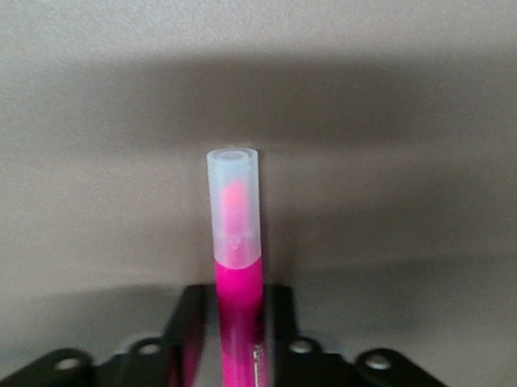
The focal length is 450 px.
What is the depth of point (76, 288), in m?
0.15
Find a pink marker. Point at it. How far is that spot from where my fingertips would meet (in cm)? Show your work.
Where the fingertips would meet: at (237, 314), depth ≈ 16.4 cm
Pink marker: at (233, 168), depth ≈ 13.5 cm
Ahead = object depth - fingertip depth = 13.5 - 16.4 = -2.9 cm
Right of the fingertips ≈ 0.0 cm
Down from the fingertips ≈ -5.5 cm
Distance = √(ahead² + right² + down²) = √((-2.9)² + 0.0² + (-5.5)²) = 6.2 cm
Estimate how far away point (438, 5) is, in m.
0.13
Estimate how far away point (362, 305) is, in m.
0.15
